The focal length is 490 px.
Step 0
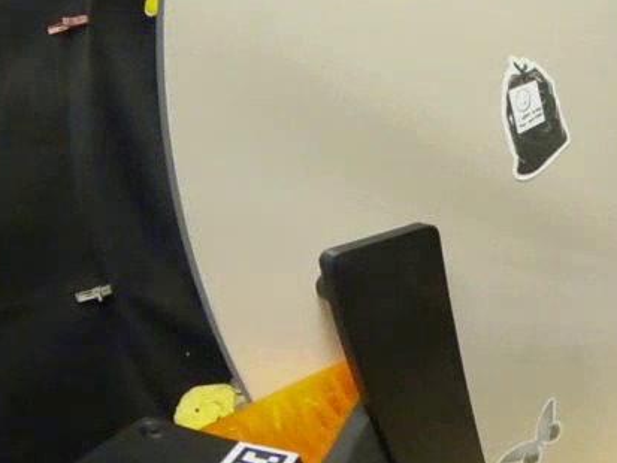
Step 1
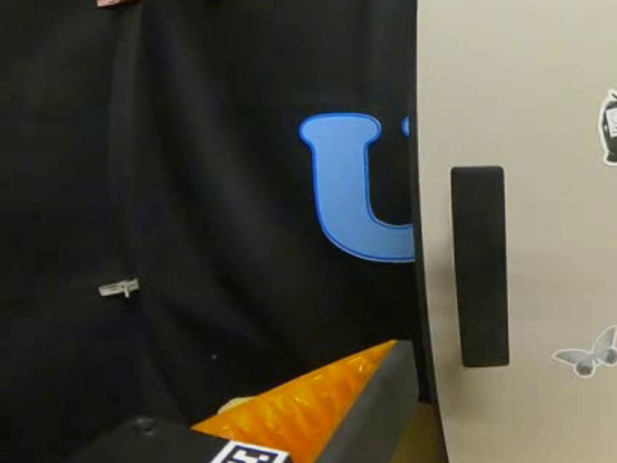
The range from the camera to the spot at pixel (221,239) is 38.4 in.
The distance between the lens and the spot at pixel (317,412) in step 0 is 4.9 in.
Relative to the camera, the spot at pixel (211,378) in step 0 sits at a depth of 44.1 in.
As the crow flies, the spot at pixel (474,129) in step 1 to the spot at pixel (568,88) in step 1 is 2.4 in.
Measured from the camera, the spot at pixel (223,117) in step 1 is 36.8 in away.
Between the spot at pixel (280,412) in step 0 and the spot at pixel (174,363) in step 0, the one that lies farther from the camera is the spot at pixel (174,363) in step 0.
